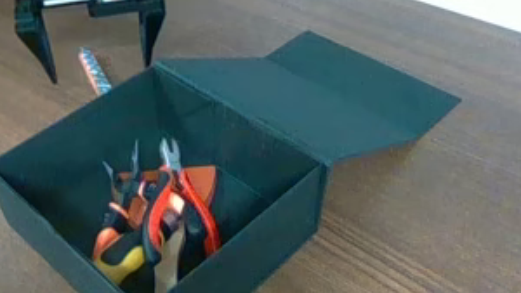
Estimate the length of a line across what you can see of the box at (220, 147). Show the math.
True size ≈ 21.4 cm
Edge pixels: (148, 69), (306, 240)
Apparent size = √((306 - 148)² + (240 - 69)²) = 233 px
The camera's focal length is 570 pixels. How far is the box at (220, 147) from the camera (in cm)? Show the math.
Depth = focal length · true size / apparent size = 570 · 21.4 / 233 = 52.4 cm
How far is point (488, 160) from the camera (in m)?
0.528
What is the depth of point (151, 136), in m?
0.563
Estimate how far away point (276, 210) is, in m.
0.398
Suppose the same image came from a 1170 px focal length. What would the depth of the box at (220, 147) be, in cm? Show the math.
Depth = focal length · true size / apparent size = 1170 · 21.4 / 233 = 107.5 cm
